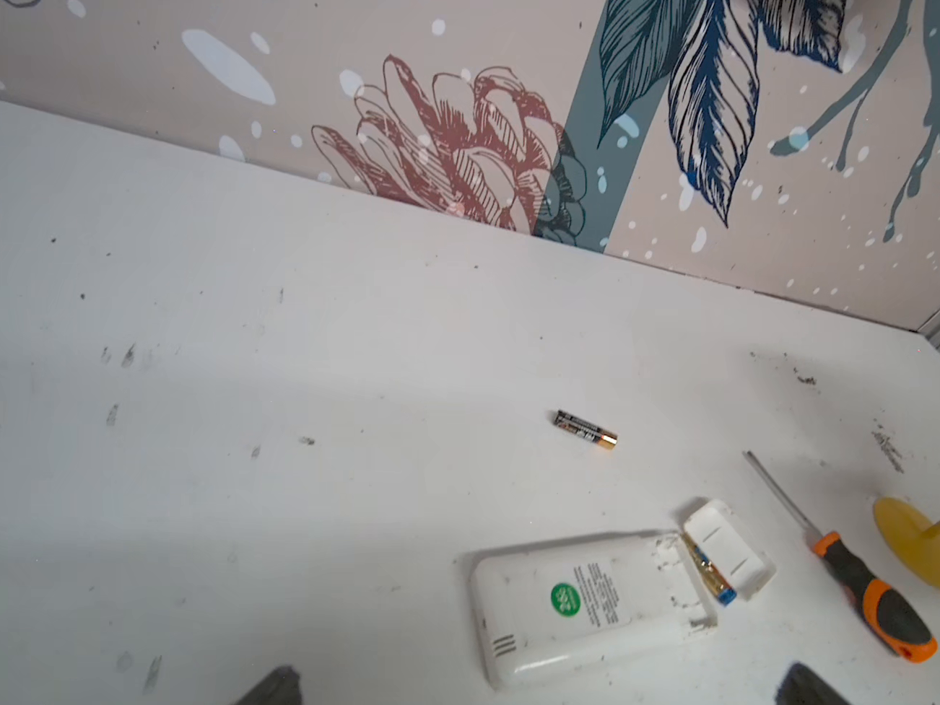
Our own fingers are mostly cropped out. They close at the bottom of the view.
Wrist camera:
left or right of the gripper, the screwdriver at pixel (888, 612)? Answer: right
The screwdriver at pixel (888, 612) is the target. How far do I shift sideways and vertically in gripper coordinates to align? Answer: 21.7 centimeters to the right, then 14.9 centimeters down
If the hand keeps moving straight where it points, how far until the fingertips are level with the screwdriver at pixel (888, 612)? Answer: roughly 14.8 centimeters
